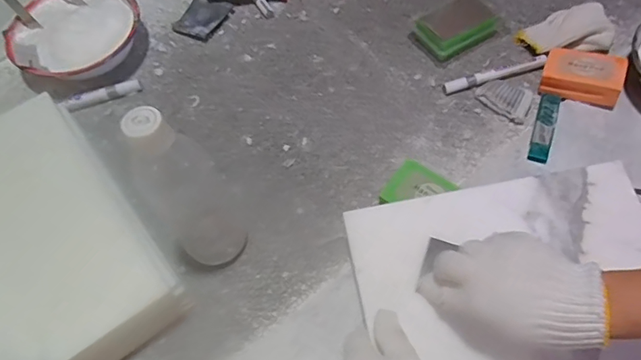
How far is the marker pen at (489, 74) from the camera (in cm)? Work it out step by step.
Edges: (443, 90), (546, 60)
Actual size across the line of sight ≈ 14.0 cm
Apparent size = √((546 − 443)² + (90 − 60)²) = 107 px
Focal length ≈ 470 px
Distance = focal length × actual size ÷ apparent size = 470 × 14.0 ÷ 107 = 61.5 cm
